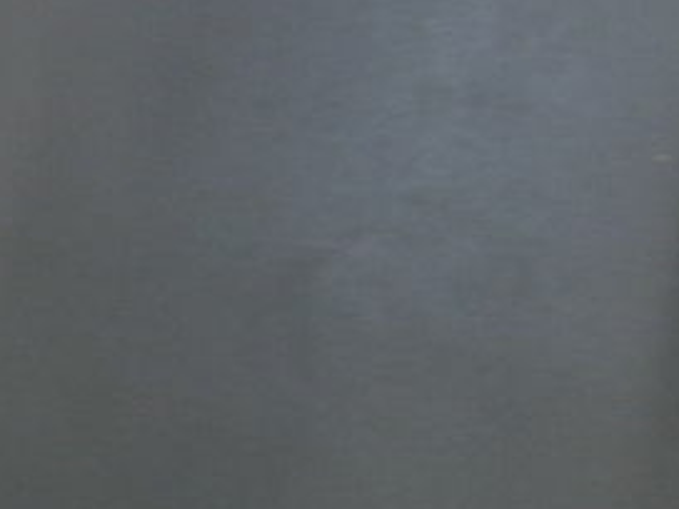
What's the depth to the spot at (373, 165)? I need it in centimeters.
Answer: 38
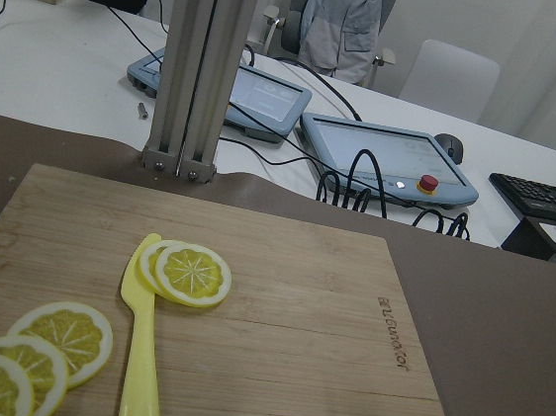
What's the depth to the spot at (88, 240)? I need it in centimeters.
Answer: 36
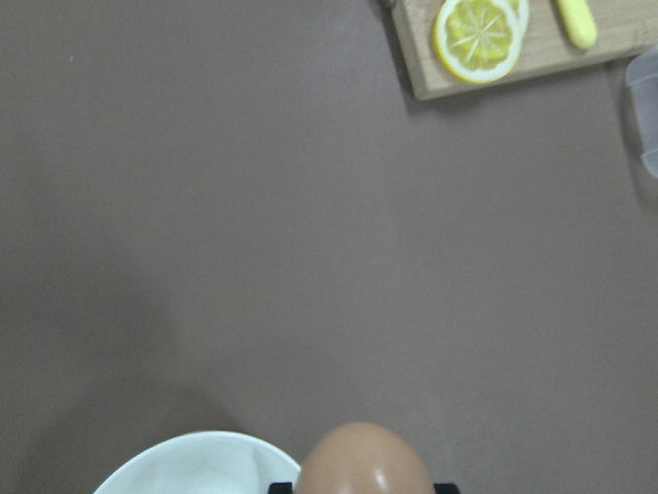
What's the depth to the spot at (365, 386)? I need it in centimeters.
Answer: 29
